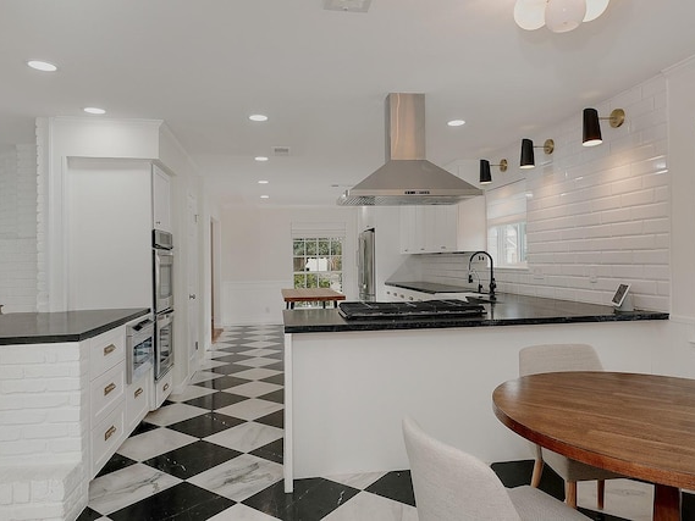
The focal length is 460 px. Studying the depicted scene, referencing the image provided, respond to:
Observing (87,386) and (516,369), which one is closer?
(87,386)

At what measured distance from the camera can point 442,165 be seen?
530 centimetres

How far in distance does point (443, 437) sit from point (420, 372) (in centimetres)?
40

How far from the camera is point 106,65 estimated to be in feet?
8.08

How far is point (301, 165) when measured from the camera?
515 centimetres

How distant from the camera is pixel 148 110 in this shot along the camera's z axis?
3199 millimetres

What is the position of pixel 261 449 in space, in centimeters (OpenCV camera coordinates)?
(-54, 119, 288)

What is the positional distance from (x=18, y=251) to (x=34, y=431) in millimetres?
2890

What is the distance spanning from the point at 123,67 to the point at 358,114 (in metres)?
1.57

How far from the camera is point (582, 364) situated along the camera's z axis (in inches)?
82.5

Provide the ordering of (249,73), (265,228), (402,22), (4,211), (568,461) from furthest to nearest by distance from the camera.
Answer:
(265,228), (4,211), (249,73), (402,22), (568,461)

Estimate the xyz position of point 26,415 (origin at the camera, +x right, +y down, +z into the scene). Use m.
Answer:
(-1.49, 0.72, 2.10)

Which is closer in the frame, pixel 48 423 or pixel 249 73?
pixel 48 423

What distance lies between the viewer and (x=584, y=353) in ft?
6.92

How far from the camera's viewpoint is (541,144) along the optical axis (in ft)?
12.8

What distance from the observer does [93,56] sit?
2354 millimetres

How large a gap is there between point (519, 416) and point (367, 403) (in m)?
1.30

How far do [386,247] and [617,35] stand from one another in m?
4.64

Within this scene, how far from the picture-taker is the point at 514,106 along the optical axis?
3249 millimetres

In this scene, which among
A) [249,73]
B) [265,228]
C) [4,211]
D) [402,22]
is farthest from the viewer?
[265,228]

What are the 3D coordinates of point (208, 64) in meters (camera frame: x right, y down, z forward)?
(-0.75, -1.06, 2.47)

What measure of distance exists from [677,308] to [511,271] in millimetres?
1732

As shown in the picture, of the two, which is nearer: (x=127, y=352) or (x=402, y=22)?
(x=402, y=22)
